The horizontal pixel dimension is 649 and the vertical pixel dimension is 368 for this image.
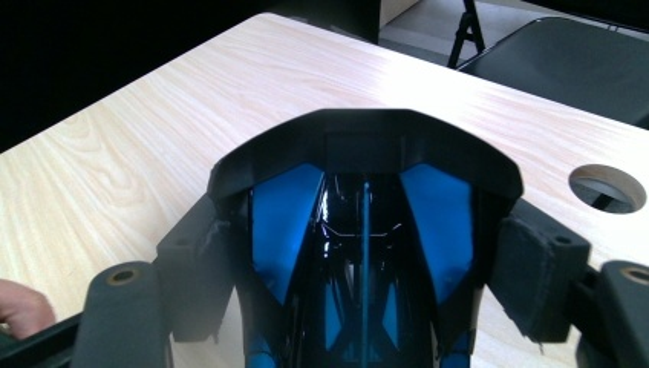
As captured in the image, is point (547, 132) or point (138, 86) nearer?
point (547, 132)

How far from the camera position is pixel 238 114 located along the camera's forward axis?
1.308 ft

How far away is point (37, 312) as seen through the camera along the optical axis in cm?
13.6

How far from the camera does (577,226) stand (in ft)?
0.797

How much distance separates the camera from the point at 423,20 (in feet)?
5.778

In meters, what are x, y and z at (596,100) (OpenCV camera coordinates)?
(0.513, -0.156, 0.622)

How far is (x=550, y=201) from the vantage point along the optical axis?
0.850 ft

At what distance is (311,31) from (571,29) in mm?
672

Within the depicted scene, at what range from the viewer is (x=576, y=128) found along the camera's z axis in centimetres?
30.2

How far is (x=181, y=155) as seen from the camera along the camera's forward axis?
0.366 m

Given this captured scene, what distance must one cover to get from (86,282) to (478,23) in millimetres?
883

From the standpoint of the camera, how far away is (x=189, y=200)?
32.1cm

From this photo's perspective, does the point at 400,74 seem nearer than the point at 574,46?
Yes

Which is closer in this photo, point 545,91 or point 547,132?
point 547,132

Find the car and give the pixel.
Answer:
(360,253)

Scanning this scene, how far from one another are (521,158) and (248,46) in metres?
0.405

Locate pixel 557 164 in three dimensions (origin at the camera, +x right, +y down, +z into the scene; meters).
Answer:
(0.198, -0.016, 0.280)

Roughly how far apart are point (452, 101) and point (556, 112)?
96 millimetres
